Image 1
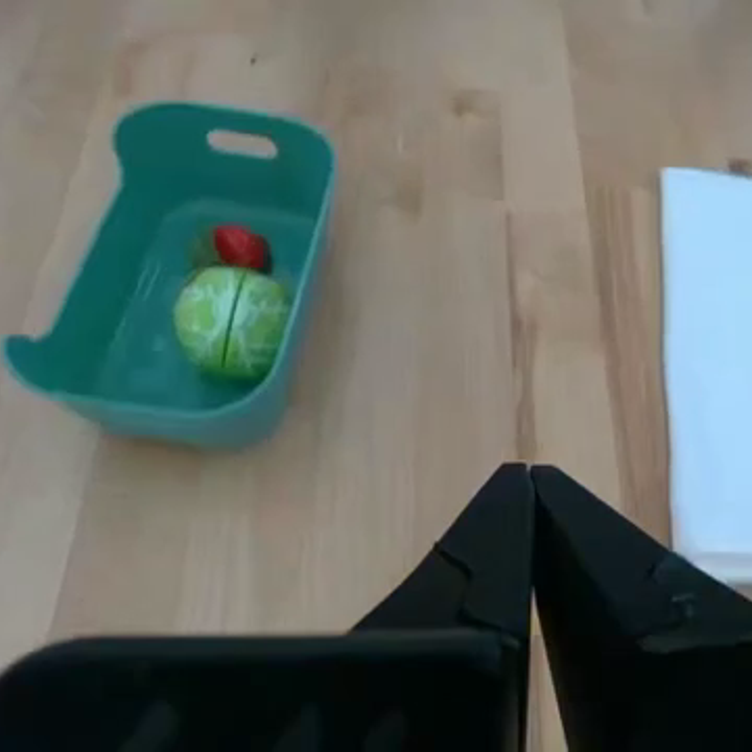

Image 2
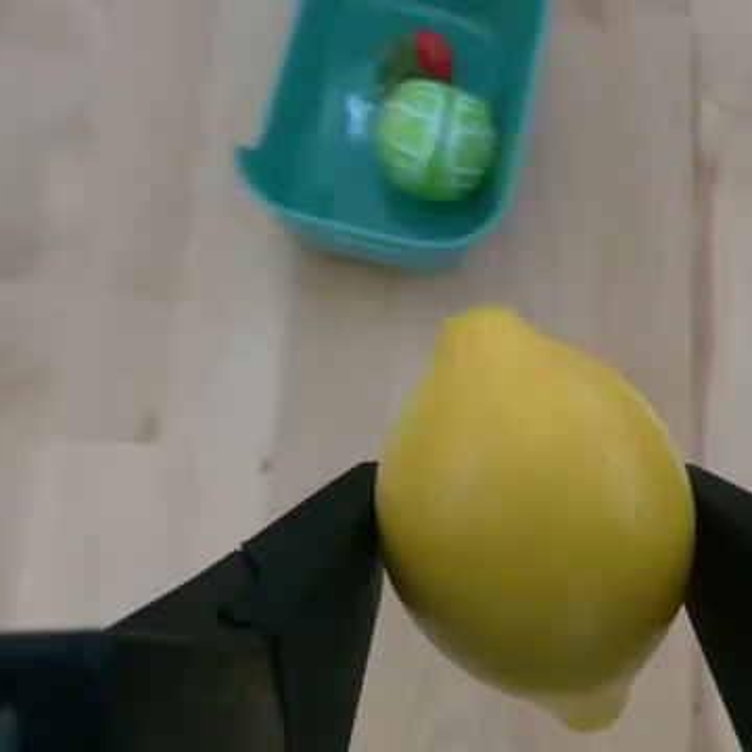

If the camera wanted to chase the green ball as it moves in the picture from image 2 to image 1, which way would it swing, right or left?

left

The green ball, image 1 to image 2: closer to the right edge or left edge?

right edge

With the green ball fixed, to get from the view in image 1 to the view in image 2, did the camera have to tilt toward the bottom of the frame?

yes

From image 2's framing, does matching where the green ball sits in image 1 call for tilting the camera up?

yes

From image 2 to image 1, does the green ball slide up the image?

no

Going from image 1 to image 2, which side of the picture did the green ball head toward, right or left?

right

